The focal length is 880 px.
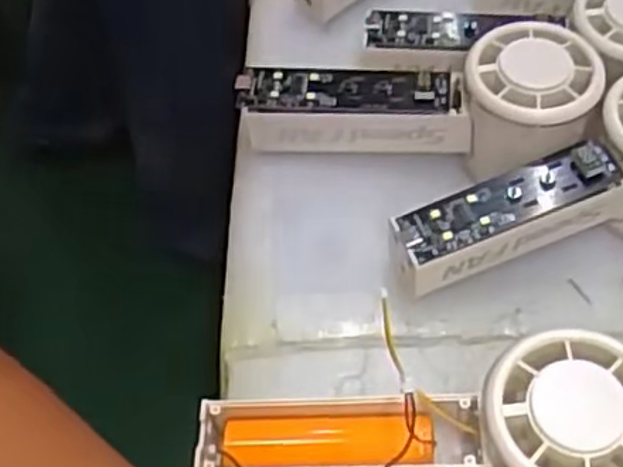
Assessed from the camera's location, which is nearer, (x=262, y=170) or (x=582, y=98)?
(x=582, y=98)

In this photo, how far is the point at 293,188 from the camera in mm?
401

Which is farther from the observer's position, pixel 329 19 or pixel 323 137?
pixel 329 19

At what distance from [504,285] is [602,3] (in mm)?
138

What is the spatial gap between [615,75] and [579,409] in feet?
0.518

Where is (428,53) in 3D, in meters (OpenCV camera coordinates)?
(0.054, -0.084, 0.404)

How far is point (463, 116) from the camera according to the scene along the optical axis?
1.233 feet

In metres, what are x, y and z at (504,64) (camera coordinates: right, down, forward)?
(0.082, -0.072, 0.368)

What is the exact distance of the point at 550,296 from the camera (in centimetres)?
36.6

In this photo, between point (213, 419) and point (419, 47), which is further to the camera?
point (419, 47)

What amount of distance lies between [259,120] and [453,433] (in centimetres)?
16.1

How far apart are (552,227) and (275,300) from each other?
11.9 centimetres

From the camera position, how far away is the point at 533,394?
0.282 meters

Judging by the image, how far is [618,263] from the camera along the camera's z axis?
14.74 inches

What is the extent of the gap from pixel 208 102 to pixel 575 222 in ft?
2.960

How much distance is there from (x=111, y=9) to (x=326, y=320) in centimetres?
78.9

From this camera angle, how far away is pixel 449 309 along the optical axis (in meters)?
0.364

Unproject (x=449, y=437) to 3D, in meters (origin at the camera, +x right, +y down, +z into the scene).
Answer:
(0.047, 0.070, 0.305)

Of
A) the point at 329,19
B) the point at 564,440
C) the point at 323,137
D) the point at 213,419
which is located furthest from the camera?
the point at 329,19

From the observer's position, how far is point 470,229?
341mm

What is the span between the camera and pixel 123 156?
1.300 metres

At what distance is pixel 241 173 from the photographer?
0.406 meters

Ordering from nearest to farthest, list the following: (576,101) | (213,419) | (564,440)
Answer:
(564,440), (213,419), (576,101)
